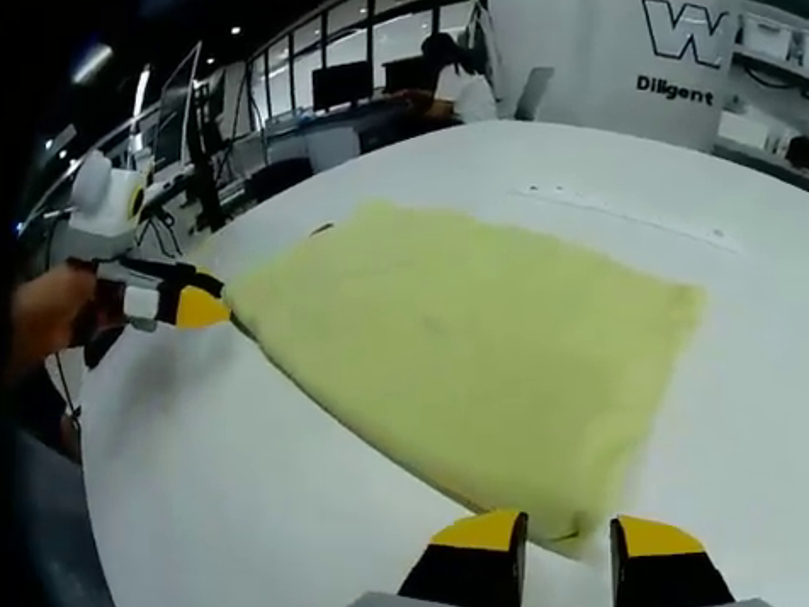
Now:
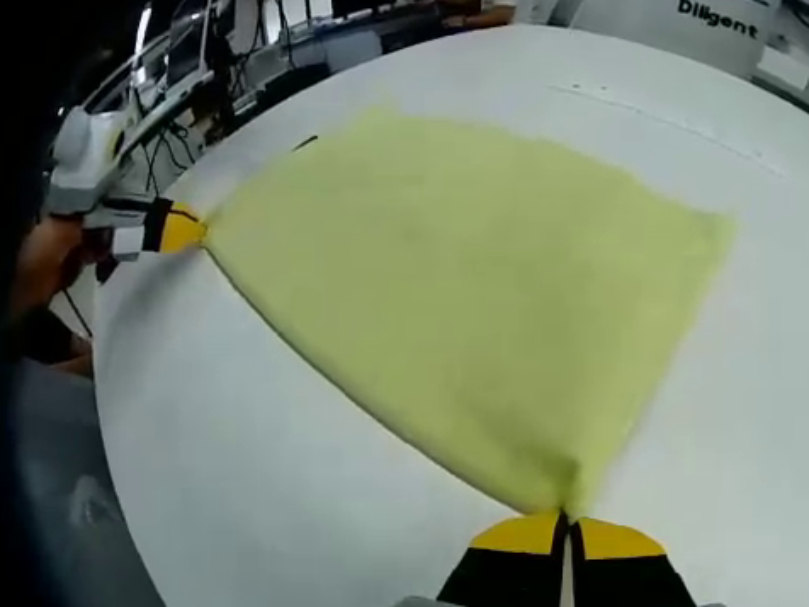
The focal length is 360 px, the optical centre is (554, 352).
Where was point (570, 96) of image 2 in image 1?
[530, 200]
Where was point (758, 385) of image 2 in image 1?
[729, 501]
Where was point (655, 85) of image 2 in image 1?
[616, 176]
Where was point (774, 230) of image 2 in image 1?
[742, 320]
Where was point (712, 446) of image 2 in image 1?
hidden
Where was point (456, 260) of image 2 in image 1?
[408, 402]
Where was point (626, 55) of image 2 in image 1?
[588, 145]
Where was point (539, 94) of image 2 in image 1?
[500, 201]
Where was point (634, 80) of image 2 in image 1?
[595, 173]
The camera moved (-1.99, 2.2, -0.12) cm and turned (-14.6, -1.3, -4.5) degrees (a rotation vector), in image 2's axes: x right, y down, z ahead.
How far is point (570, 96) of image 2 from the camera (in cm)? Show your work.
Match in image 1: (530, 200)
Lens distortion: too large to triangulate
Estimated depth: about 33.3 cm
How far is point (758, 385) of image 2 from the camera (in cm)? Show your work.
Match in image 1: (729, 501)
Lens distortion: too large to triangulate
Estimated depth: about 15.8 cm
